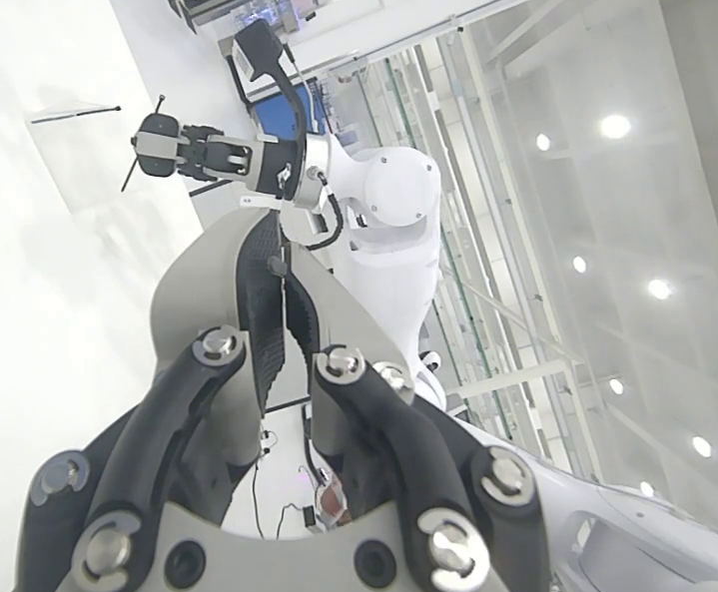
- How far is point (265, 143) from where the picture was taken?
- 38.5 cm.
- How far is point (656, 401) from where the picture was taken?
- 402.8 cm.
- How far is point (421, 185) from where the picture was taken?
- 41.6 cm.
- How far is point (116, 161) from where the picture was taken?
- 47.9 cm.
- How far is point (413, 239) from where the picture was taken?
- 45.4 cm.
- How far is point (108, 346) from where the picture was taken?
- 36.4 cm.
